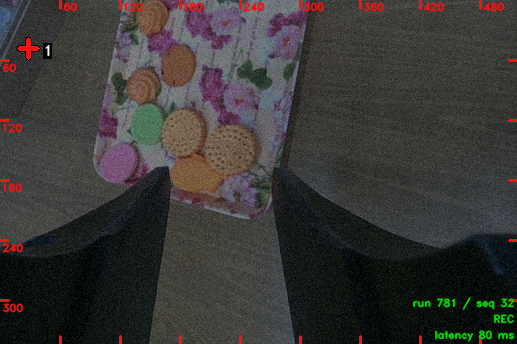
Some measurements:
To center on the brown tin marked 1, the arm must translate left.
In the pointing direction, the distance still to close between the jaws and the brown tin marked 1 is 307 mm.
